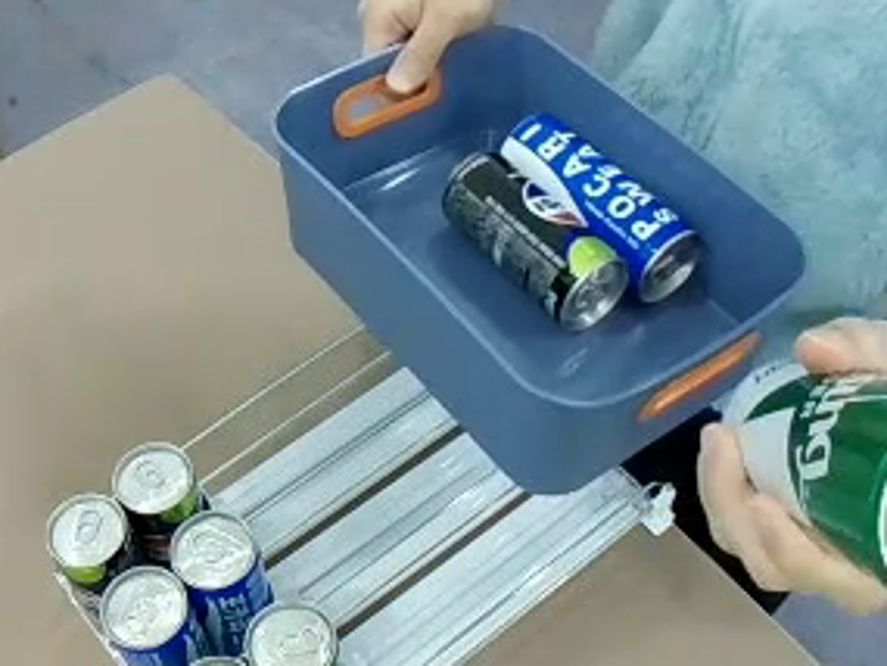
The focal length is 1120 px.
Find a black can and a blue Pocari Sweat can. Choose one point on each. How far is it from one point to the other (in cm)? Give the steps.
Black can: at (530, 231), depth ≈ 61.3 cm
Blue Pocari Sweat can: at (150, 620), depth ≈ 62.7 cm
Offset in the image plane ≈ 30.7 cm
Depth offset = 62.7 - 61.3 = 1.4 cm
Total distance = √(offset in the image plane² + depth offset²) = √(30.7² + 1.4²) = 30.7 cm
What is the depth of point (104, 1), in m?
2.487
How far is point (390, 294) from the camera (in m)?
0.606
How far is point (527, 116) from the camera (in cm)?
68.6
